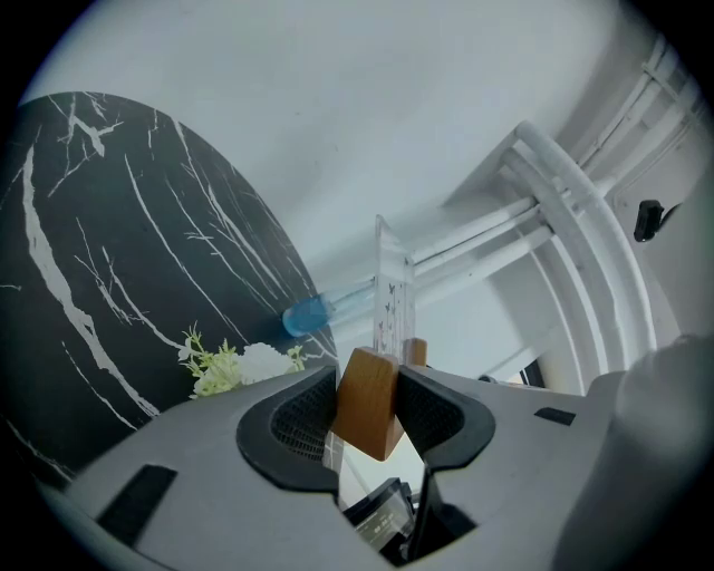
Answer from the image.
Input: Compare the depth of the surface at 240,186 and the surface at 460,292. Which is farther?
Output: The surface at 460,292 is the farther one.
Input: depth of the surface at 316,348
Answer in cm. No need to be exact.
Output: That's 42 centimetres.
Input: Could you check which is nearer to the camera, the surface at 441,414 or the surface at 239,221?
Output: The surface at 441,414.
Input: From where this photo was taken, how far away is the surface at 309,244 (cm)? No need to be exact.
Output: Close to 85 centimetres.
